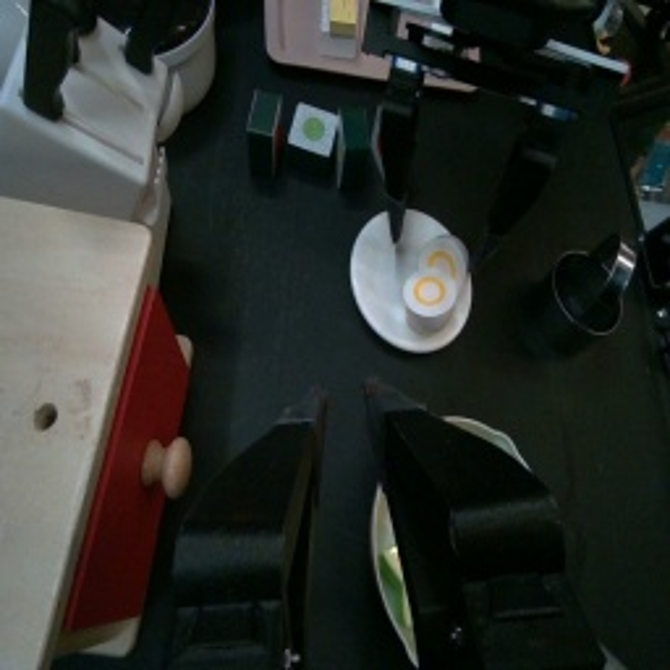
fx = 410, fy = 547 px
Is pixel 302,150 more distant from the camera than 230 mm?
1) No
2) Yes
2
How far apart are pixel 174,506 and pixel 524,265 in real space, point to point?
1) 553 mm
2) 158 mm
3) 295 mm
4) 1034 mm
3
Find the depth of pixel 215,414.
1) 143 mm
2) 271 mm
2
the depth at pixel 608,344?
1) 323 mm
2) 157 mm
1
What's the range from the camera to pixel 69,265?
1) 98 mm
2) 295 mm
3) 57 mm
4) 170 mm
4
Determine whether pixel 524,265 or pixel 174,506 is closer to the camera.
1) pixel 174,506
2) pixel 524,265
1
How far from pixel 215,414 is pixel 69,265?
1) 122 mm
2) 252 mm
1
